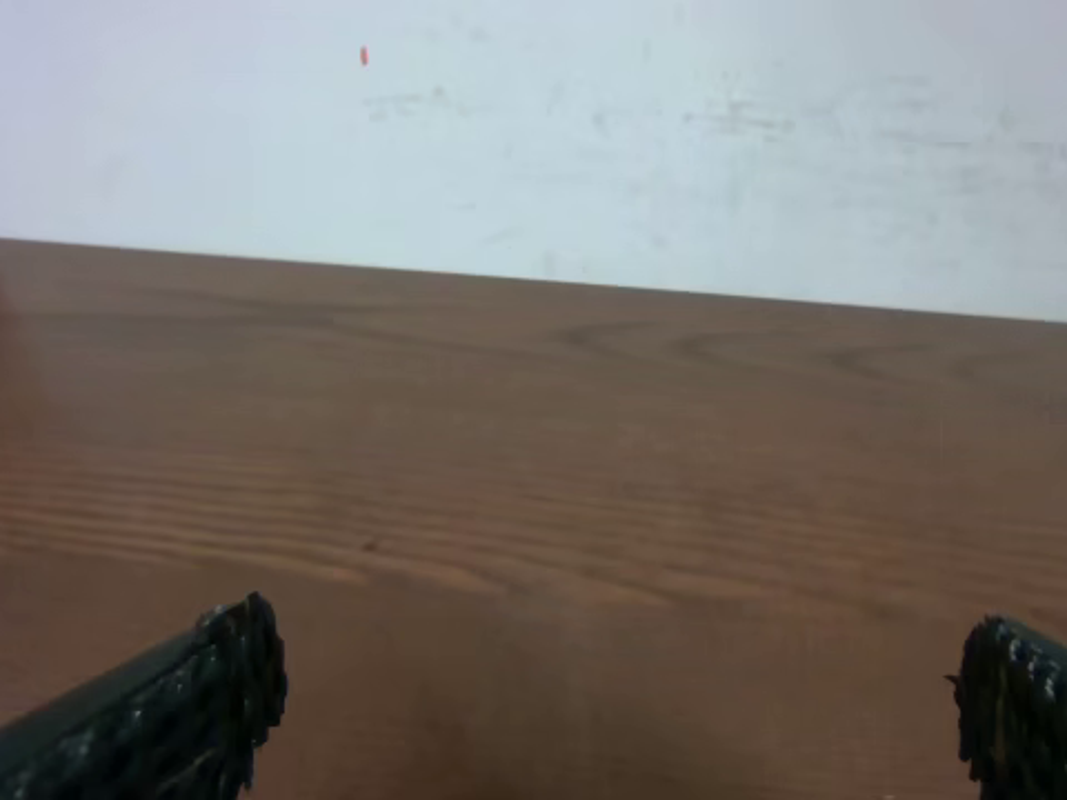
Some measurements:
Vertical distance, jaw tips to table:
17 cm
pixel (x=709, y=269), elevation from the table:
2 cm
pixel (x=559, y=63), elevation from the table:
17 cm
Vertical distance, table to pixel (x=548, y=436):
0 cm
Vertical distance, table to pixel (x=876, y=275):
3 cm
